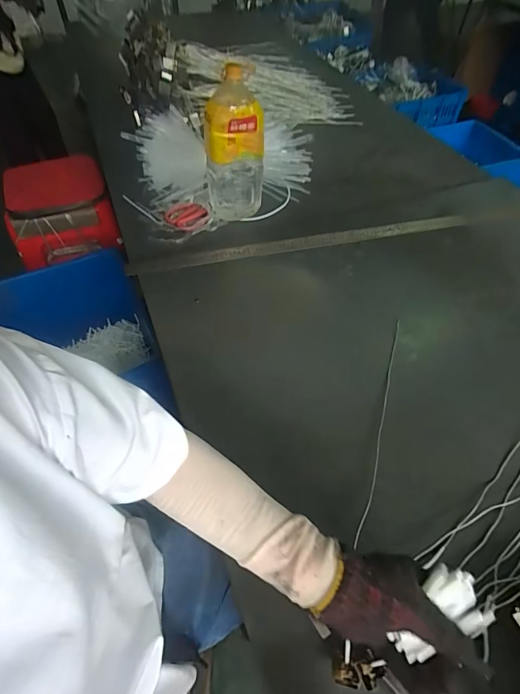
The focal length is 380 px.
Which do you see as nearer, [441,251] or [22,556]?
[22,556]

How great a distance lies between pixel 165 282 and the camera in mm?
742

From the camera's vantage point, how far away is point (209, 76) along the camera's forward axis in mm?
966

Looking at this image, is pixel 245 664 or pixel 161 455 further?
pixel 245 664

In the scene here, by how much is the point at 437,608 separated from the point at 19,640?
1.082ft

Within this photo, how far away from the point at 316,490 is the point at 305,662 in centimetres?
17.9

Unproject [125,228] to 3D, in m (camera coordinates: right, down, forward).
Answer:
(-0.290, -0.256, 0.811)

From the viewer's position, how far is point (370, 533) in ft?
1.64

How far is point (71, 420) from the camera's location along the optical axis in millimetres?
271

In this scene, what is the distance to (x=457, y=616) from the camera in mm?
347

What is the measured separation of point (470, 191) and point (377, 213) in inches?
10.18

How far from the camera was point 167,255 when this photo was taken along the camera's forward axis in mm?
792

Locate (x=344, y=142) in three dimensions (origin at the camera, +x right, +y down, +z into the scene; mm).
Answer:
(274, -665, 1222)

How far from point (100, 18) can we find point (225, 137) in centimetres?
90.6

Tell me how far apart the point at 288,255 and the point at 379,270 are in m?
0.20

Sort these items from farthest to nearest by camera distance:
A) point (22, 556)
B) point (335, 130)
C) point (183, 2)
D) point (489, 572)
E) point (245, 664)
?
point (183, 2)
point (335, 130)
point (245, 664)
point (489, 572)
point (22, 556)

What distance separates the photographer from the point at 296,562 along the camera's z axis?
33.4 centimetres

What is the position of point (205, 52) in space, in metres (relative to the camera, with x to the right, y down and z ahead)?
(-0.148, -0.793, 1.012)

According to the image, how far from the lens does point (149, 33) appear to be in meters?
0.90

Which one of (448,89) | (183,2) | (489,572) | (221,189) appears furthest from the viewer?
(183,2)

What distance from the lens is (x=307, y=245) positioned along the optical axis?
82.3cm

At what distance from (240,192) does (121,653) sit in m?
0.79
